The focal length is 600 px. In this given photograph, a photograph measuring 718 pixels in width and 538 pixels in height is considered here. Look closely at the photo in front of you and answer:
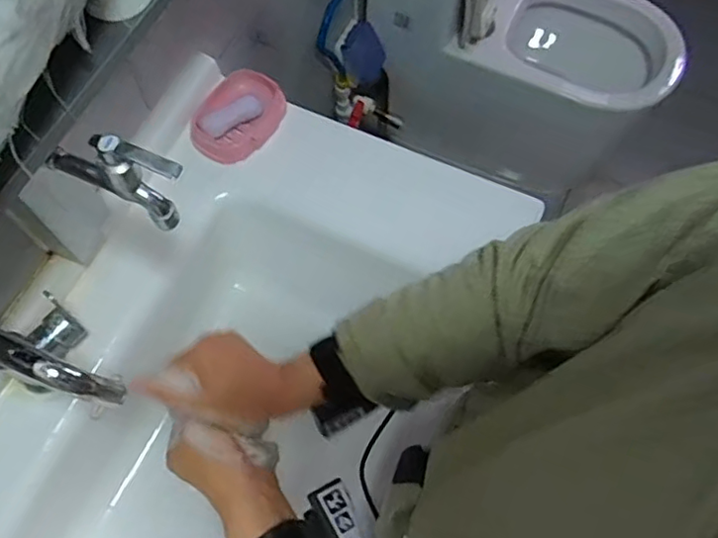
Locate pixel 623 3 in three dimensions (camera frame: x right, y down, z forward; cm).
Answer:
(60.3, -61.0, 141.8)

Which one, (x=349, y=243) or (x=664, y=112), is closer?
(x=349, y=243)

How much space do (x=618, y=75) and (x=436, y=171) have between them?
969 millimetres

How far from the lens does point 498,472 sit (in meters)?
0.397

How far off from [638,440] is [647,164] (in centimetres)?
150.1

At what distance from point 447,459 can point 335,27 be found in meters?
1.040

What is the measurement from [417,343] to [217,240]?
39.8 centimetres

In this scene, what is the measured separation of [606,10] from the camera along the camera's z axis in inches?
56.14

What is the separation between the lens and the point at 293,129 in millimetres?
783

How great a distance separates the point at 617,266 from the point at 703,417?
0.137 m

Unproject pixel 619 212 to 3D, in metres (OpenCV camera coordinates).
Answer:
(0.173, -0.038, 0.412)

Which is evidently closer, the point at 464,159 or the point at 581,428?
the point at 581,428

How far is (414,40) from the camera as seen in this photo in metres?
1.355

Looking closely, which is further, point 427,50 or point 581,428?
point 427,50

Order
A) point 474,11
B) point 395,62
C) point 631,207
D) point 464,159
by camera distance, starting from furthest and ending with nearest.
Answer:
point 464,159 > point 395,62 > point 474,11 > point 631,207

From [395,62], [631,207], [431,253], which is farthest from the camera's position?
[395,62]

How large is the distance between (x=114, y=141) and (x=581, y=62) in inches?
53.51

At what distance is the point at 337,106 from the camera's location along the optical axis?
55.01 inches

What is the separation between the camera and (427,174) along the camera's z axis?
0.788m

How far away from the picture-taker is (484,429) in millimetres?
449

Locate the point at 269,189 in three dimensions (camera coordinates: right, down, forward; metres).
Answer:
(-0.116, -0.103, 0.772)

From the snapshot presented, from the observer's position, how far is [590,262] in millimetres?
415

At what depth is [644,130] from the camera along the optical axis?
61.20 inches
